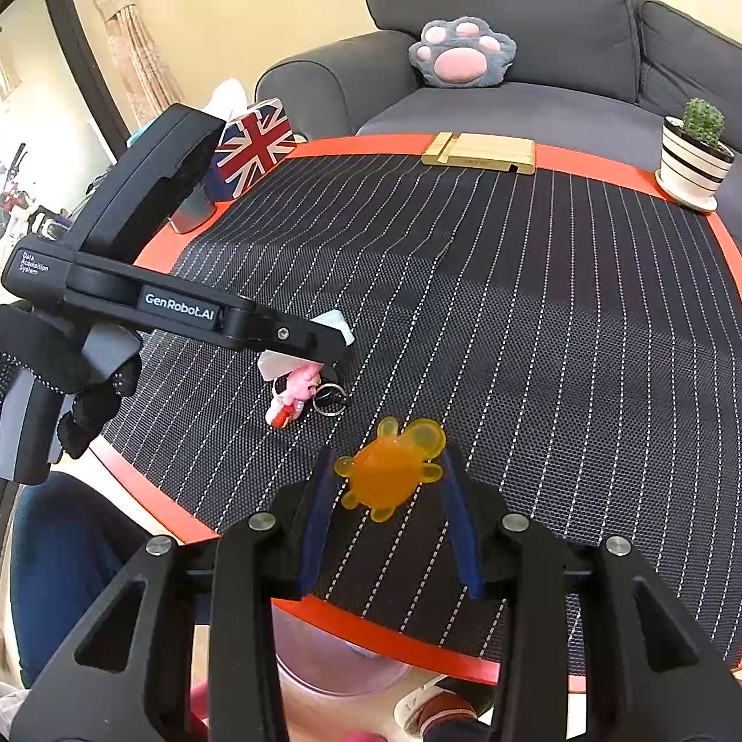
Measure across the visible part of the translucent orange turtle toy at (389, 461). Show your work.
Actual size ≈ 2.4 cm
Edge pixels: (372, 440), (414, 493)
Size in pixels = √((414 − 372)² + (493 − 440)²) = 68 px
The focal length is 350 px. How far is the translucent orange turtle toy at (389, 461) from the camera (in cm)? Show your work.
Distance = focal length × actual size ÷ size in pixels = 350 × 2.4 ÷ 68 = 12.4 cm
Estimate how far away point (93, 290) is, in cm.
9.1
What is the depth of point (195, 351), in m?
0.257
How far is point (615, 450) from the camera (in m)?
0.160
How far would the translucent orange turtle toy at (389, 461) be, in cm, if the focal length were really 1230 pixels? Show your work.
Distance = focal length × actual size ÷ size in pixels = 1230 × 2.4 ÷ 68 = 43.4 cm
